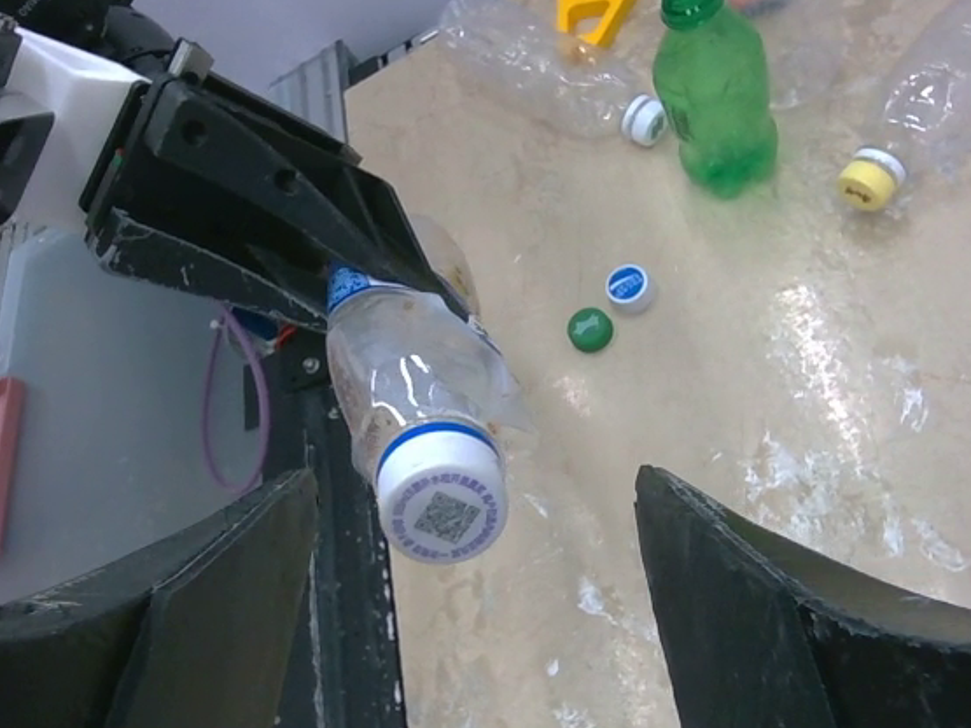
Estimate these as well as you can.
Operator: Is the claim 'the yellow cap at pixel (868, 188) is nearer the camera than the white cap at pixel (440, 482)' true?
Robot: no
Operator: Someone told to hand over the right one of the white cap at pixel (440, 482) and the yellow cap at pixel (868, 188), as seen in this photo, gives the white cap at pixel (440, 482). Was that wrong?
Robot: yes
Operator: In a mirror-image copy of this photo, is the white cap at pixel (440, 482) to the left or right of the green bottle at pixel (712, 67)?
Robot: right
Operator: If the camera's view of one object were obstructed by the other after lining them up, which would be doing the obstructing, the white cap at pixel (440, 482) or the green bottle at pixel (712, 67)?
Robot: the white cap
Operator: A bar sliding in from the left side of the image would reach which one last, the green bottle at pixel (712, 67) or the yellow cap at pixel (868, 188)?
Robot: the yellow cap
